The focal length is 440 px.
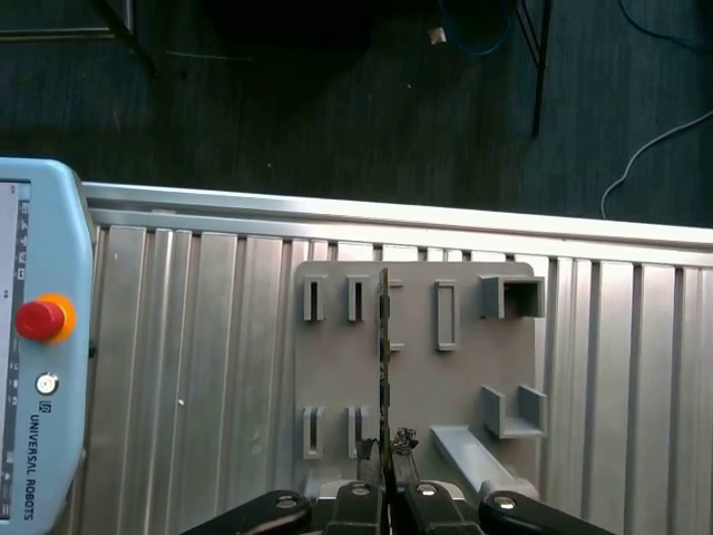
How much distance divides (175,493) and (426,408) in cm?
22.6

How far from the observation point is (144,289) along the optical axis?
38.0 cm

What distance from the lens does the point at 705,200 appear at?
1.266 metres

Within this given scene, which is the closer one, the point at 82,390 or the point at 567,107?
the point at 82,390

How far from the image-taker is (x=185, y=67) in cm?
121.0

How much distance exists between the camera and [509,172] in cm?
123.1

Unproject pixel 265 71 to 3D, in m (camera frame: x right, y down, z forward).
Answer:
(-0.246, -0.556, 1.211)

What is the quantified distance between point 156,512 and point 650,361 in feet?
1.483

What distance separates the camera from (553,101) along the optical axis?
1255mm

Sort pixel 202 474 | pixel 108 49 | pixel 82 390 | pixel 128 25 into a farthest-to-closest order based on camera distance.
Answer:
pixel 108 49
pixel 128 25
pixel 202 474
pixel 82 390

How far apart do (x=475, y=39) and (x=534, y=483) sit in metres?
1.223

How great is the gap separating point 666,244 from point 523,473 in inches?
9.73

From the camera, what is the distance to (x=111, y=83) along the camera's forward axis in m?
1.214

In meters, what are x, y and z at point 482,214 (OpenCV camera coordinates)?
(0.114, -0.053, 0.394)

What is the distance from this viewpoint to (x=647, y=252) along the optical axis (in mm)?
399

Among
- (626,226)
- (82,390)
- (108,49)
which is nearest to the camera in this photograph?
(82,390)

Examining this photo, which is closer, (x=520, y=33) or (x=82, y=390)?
(x=82, y=390)

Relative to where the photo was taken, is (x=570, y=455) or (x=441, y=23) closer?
(x=570, y=455)

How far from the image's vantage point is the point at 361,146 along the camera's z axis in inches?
47.67

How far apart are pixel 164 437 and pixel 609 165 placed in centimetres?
133.3

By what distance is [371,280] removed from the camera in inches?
14.58

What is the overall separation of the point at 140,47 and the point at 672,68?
149.7 centimetres

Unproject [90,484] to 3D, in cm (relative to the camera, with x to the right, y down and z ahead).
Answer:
(-22.4, 17.9, 37.0)
